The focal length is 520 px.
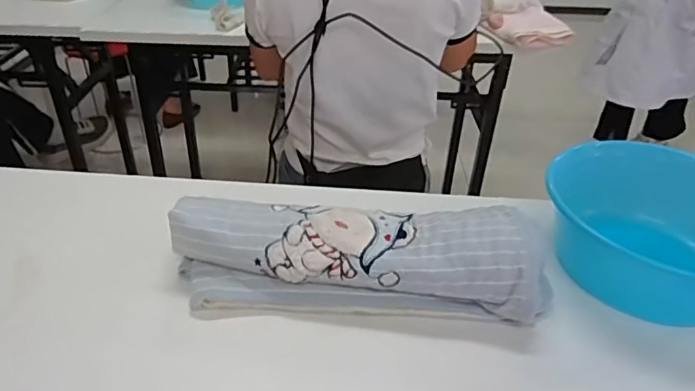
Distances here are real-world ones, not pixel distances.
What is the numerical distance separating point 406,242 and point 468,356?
0.467 ft

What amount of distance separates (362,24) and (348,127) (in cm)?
19.8

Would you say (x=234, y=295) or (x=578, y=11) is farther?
(x=578, y=11)

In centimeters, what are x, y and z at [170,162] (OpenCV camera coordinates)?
(-82.2, -15.3, 235.3)

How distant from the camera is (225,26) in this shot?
1305mm

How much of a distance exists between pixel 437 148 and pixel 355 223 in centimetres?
141.6

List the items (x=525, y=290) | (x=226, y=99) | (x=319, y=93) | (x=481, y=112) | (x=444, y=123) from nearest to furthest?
(x=525, y=290) → (x=319, y=93) → (x=481, y=112) → (x=444, y=123) → (x=226, y=99)

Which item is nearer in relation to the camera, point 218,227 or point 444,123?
point 218,227

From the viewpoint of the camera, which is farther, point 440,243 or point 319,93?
point 319,93

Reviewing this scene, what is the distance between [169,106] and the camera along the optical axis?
2.366 meters

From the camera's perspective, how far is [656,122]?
2.361 meters

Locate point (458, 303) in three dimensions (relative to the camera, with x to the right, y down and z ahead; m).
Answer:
(0.114, 0.112, 0.536)

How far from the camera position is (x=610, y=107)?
7.830ft

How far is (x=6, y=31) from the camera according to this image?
135.6cm

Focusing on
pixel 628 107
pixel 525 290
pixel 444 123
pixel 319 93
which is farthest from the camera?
pixel 628 107

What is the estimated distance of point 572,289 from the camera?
582 millimetres

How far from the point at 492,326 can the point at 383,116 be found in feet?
1.628

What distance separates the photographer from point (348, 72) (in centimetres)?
87.7

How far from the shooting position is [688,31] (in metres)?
2.059

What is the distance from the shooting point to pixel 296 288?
1.769 ft

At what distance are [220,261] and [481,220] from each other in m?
0.281

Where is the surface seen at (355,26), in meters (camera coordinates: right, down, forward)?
(0.012, -0.267, 0.823)

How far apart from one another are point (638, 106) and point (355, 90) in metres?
1.905
